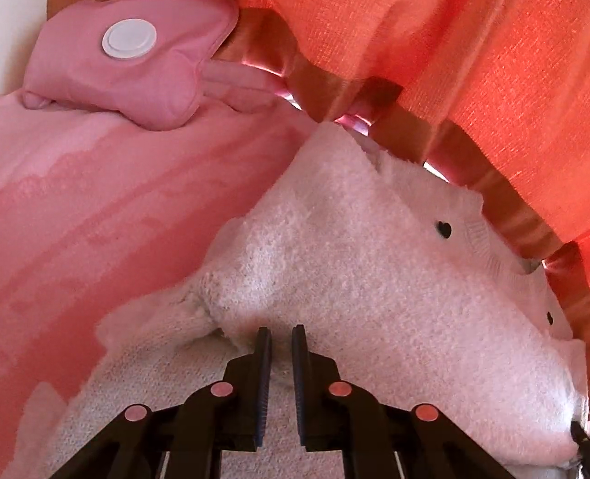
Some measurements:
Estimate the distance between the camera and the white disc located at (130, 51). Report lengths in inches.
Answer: approx. 7.0 inches
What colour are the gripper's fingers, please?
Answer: Black
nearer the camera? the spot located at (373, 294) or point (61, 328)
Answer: point (61, 328)
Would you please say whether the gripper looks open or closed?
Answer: Slightly open, nearly closed
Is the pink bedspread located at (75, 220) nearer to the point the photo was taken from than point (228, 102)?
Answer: yes
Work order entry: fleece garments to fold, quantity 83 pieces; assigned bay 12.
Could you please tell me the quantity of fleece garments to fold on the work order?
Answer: The work order lists 83 pieces to fold.
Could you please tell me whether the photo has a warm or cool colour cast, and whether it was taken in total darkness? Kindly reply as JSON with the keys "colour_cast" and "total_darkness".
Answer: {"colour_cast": "warm", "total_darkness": false}
